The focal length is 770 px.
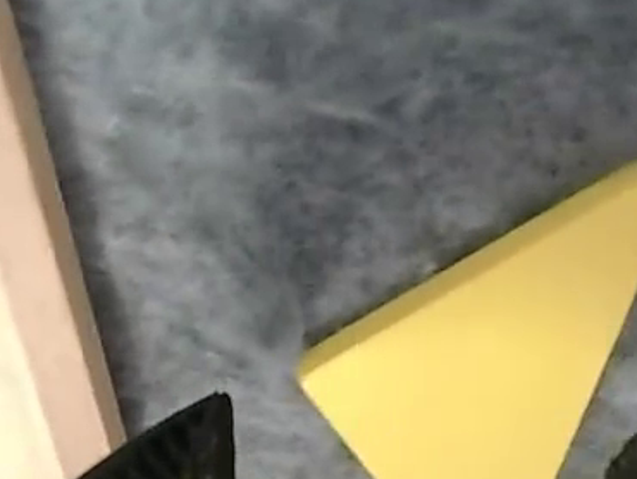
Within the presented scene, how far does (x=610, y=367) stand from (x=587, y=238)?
1.18 inches

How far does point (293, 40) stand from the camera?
0.118 meters

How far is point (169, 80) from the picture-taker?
4.71 inches

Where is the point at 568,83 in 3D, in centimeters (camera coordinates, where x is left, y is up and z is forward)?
(-3.7, 2.3, 12.0)

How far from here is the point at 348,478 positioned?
0.149 m

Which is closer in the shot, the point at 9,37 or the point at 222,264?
the point at 9,37

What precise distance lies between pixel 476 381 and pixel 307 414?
1.27 inches

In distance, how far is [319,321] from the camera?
0.136 metres

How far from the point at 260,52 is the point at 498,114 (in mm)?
37

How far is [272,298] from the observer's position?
0.134 meters

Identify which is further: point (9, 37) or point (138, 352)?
point (138, 352)

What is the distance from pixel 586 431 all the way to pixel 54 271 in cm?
9.9

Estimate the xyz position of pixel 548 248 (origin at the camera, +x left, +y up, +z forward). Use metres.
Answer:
(-0.036, -0.002, 0.123)

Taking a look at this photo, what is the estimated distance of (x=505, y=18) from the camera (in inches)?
4.59

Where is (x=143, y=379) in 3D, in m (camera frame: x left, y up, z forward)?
(0.032, -0.026, 0.140)

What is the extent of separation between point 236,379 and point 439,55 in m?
0.066

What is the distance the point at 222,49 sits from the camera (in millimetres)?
118

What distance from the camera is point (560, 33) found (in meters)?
0.118

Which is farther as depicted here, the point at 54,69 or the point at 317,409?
the point at 317,409

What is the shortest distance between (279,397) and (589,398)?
0.185 feet

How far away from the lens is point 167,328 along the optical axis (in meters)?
0.136
